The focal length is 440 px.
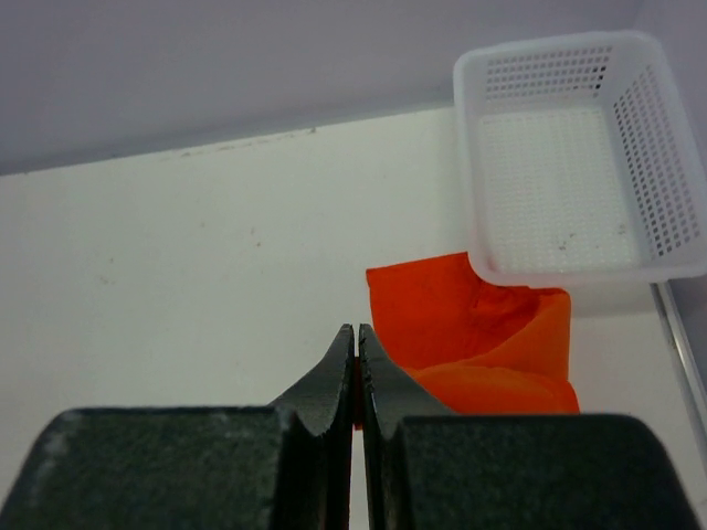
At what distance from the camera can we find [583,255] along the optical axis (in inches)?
22.64

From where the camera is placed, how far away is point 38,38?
577mm

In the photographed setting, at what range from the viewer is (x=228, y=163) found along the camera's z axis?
28.84 inches

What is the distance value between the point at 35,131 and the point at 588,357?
0.926m

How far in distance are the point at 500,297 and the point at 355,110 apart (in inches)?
15.44

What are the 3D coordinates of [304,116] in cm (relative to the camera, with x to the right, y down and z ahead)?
(-9.7, -26.1, 72.8)

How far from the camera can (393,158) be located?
68.1 cm

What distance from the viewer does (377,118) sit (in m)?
0.713

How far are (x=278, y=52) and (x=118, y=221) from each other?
0.389m

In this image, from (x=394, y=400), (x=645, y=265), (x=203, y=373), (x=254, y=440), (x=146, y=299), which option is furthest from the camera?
(x=146, y=299)

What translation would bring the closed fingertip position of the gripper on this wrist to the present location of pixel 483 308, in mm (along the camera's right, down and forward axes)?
(158, 30, 415)

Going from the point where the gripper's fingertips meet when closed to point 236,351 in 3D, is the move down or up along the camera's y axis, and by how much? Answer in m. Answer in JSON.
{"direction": "down", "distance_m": 0.095}

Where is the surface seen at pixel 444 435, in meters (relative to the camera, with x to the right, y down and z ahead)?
(0.006, 0.012, 0.033)

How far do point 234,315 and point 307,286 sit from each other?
115 millimetres

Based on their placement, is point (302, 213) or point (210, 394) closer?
point (210, 394)

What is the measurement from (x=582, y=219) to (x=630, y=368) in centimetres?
20.3

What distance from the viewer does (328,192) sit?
0.679 meters

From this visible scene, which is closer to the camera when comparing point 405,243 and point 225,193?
point 405,243

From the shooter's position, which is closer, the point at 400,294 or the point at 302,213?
the point at 400,294

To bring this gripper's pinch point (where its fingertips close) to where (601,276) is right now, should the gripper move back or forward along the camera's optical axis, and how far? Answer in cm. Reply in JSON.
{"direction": "forward", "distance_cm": 31.2}

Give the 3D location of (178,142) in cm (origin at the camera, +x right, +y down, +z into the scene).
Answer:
(-32.5, -22.8, 76.4)

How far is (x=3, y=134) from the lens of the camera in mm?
734

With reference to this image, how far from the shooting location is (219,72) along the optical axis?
2.112 ft

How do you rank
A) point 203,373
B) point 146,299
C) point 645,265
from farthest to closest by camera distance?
point 146,299 > point 203,373 > point 645,265

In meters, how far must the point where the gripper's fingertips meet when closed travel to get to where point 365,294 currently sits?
0.462

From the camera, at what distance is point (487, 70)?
60.8cm

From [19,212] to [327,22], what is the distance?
2.131 ft
